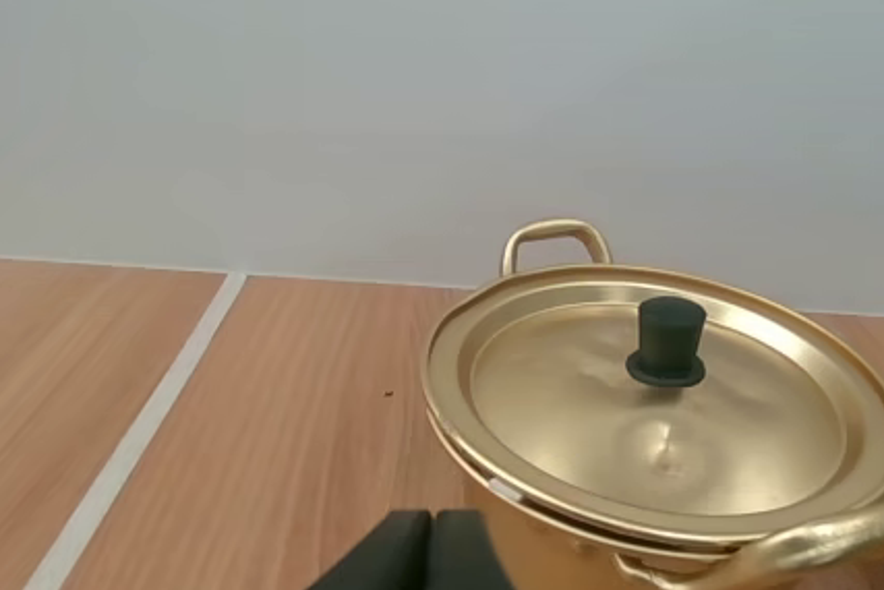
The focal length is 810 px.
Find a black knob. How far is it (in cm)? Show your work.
Pixel: (669, 340)
Opposite edges: (664, 388), (668, 297)
Span in the image = sqrt((668 - 664)^2 + (388 - 297)^2) = 91 px
True span: about 3.2 cm
Depth = focal length * true span / span in the image = 810 * 3.2 / 91 = 28.5 cm
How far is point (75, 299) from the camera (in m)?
0.451
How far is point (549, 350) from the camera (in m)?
0.302
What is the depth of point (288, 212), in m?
0.473
